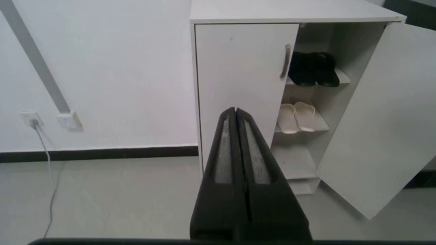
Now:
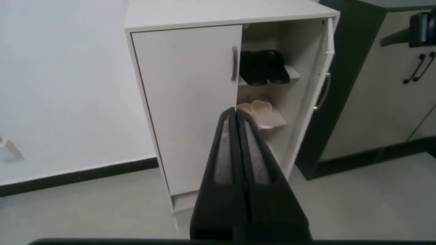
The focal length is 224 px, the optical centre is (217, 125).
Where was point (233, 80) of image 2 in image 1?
[281, 78]
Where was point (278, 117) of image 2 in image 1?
[321, 121]
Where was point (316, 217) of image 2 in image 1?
[348, 230]
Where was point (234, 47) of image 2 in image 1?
[288, 46]
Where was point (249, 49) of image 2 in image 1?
[301, 50]
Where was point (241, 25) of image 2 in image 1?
[298, 24]
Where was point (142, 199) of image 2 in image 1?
[177, 182]
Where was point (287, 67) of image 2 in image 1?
[337, 71]
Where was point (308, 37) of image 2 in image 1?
[365, 42]
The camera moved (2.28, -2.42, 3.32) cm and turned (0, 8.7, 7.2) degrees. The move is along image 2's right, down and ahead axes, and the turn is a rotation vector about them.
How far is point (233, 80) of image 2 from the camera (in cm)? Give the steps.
Same point in image 1: (281, 78)
Lens distortion: small
With the camera's turn undone = (281, 78) rotated by (0, -8.7, -7.2) degrees = (239, 74)
Shift in x = 239 - 233 = 6 px, too small to triangulate
Depth by eye ≈ 55.6 cm
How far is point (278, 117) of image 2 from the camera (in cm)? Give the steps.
Same point in image 1: (321, 121)
Lens distortion: small
With the camera's turn undone = (321, 121) rotated by (0, -8.7, -7.2) degrees = (281, 111)
Shift in y = 111 - 117 = -6 px, too small to triangulate
Depth by eye ≈ 85.6 cm
